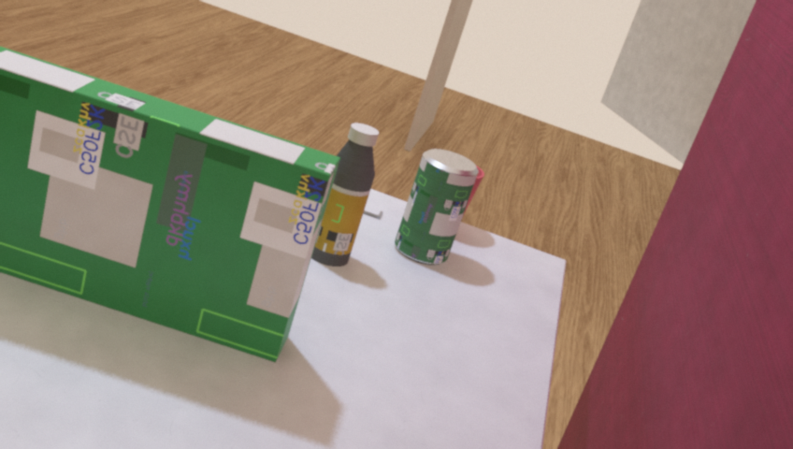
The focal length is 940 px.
[INFO] the can @ (436, 207) observed depth (inches): 42
[INFO] the bottle @ (347, 197) depth (from camera) (inches): 39
[INFO] nearer the camera, pixel (173, 91) or pixel (310, 273): pixel (310, 273)
[INFO] pixel (383, 238) distance from lens (inches): 44
